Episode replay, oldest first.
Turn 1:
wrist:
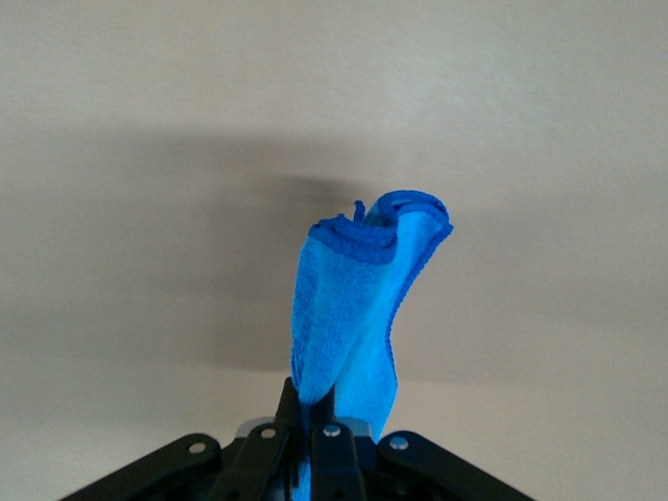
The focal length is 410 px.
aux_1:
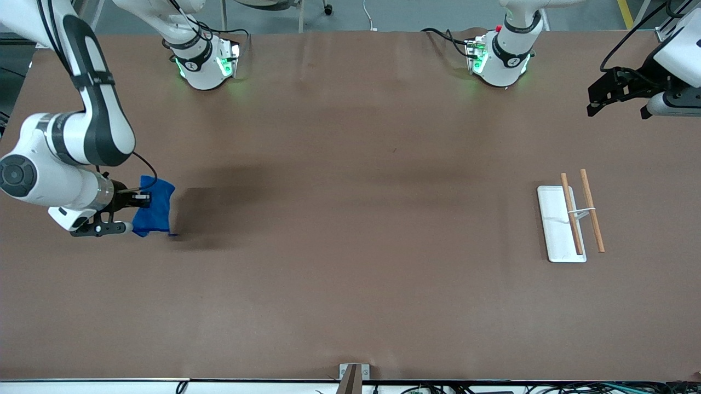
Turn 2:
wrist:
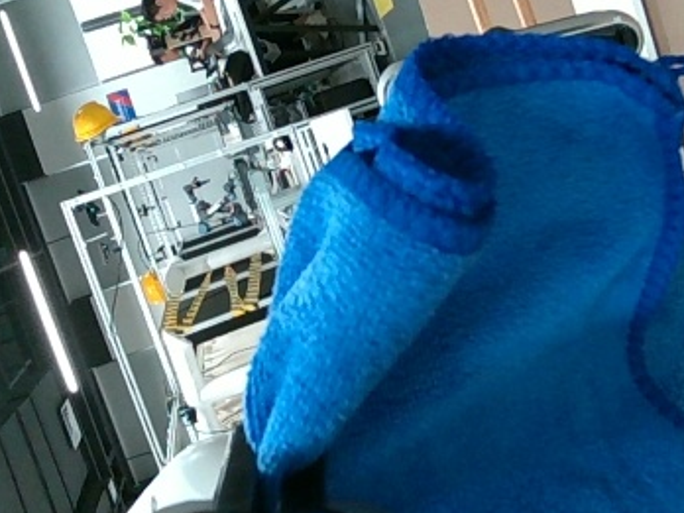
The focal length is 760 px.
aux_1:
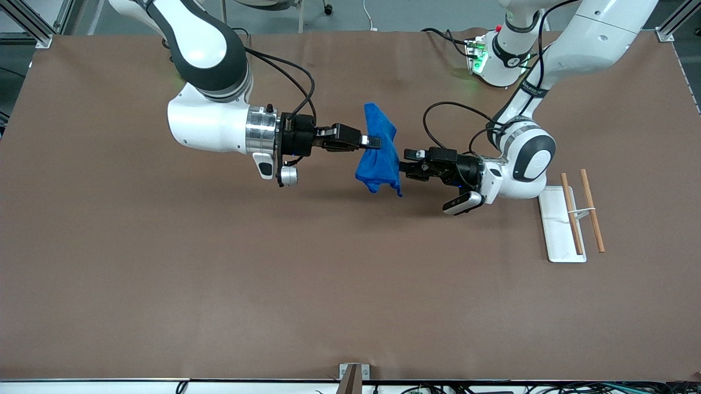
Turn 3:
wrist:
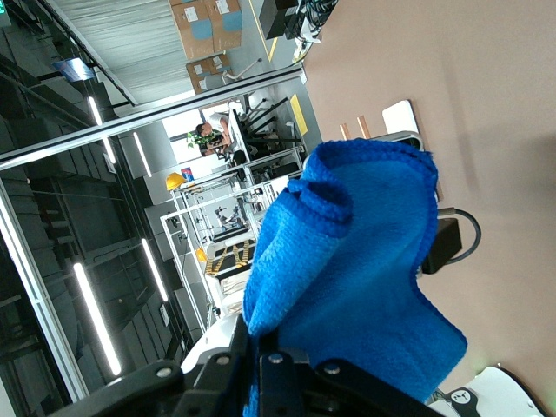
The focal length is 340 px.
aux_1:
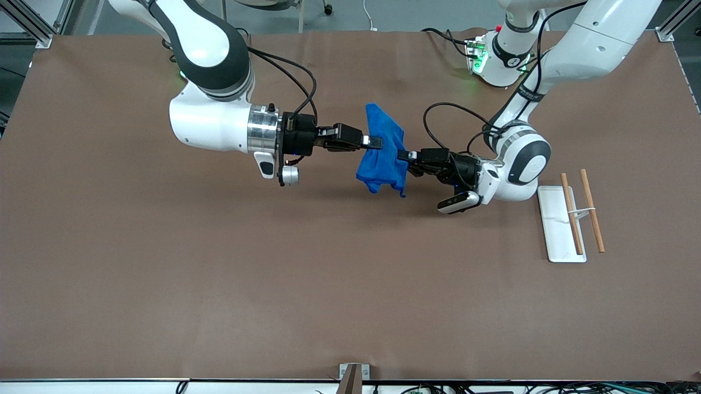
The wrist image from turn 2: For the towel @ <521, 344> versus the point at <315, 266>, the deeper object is the towel @ <521, 344>.
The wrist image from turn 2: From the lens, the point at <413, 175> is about 12 centimeters away.
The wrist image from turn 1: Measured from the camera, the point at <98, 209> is 32 centimeters away.
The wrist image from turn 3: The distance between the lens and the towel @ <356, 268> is 16 centimeters.
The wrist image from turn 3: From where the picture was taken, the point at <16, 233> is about 115 centimeters away.
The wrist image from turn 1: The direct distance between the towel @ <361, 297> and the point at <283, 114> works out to 19 centimeters.
